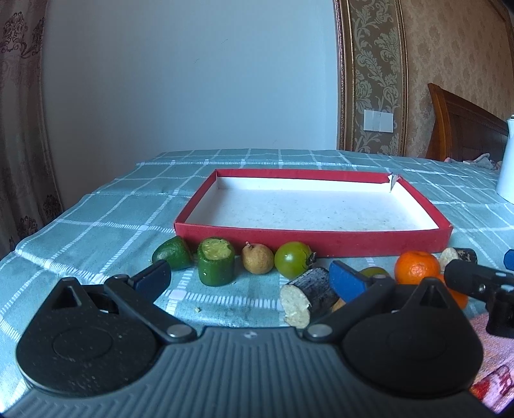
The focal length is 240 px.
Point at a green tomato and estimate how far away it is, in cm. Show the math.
Location: (295, 257)
Endpoints: (279, 272), (307, 245)
Size in the image = √((307 − 279)² + (272 − 245)²) = 39 px
Actual size ≈ 3.3 cm
Depth = focal length × actual size / size in the image = 240 × 3.3 / 39 = 20.3 cm
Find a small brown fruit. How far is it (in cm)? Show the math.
Location: (256, 256)
Endpoints: (241, 256), (273, 260)
Size in the image = √((273 − 241)² + (260 − 256)²) = 32 px
Actual size ≈ 2.9 cm
Depth = focal length × actual size / size in the image = 240 × 2.9 / 32 = 21.8 cm
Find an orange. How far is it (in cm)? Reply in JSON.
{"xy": [413, 266], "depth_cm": 16.2}
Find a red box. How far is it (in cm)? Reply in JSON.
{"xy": [397, 221], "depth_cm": 28.5}
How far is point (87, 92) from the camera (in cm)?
71.7
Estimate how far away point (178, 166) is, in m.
0.567
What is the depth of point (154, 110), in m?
0.812
